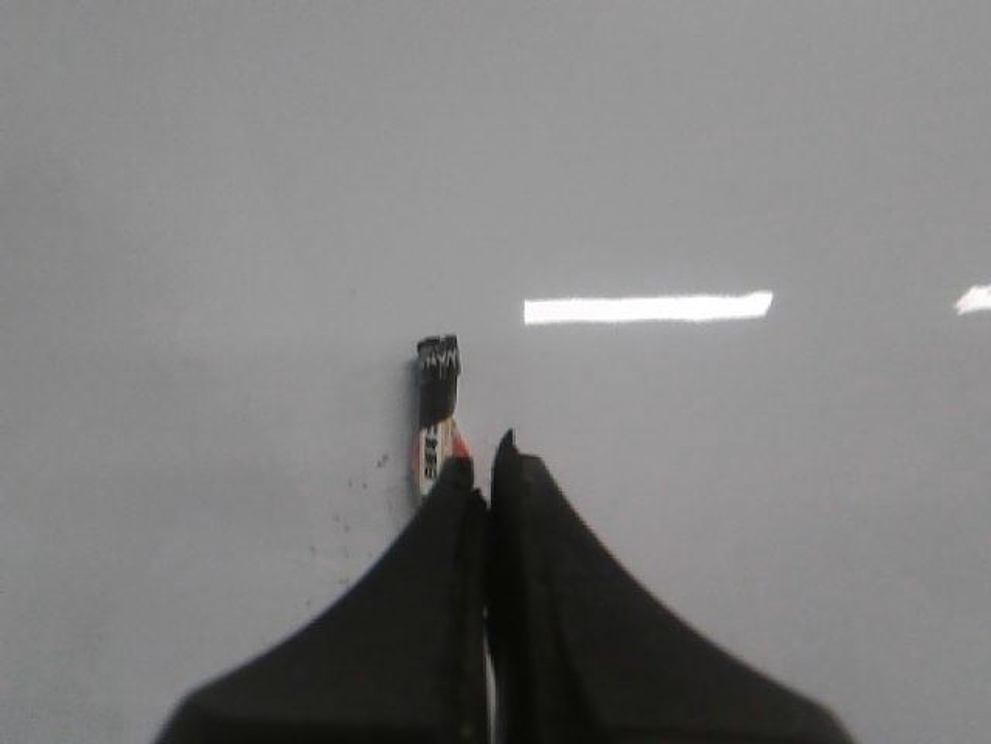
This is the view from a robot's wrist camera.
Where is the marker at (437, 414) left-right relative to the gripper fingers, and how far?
left by 2.5 centimetres
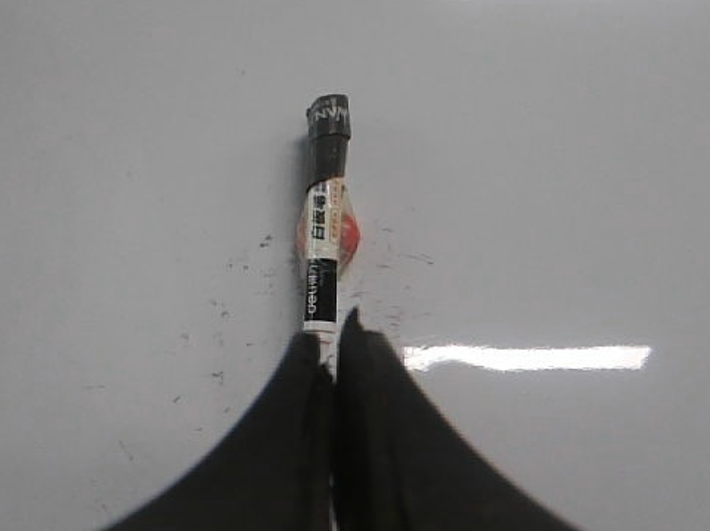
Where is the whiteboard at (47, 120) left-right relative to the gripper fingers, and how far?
left by 14.4 centimetres
